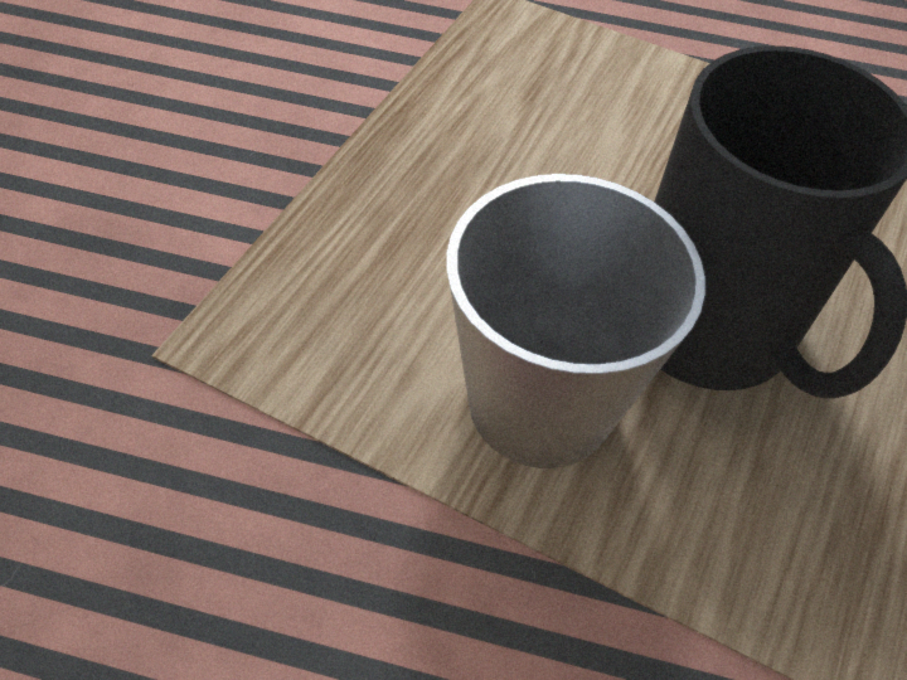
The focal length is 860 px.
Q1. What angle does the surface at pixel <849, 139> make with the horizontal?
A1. around 90°

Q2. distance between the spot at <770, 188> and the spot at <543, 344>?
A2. around 12.3 cm

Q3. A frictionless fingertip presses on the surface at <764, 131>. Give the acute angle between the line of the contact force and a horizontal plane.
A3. around 0°

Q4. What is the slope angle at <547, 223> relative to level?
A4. around 81°

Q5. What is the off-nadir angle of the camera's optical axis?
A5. around 36°

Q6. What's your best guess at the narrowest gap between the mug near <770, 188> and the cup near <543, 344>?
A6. around 1.0 cm

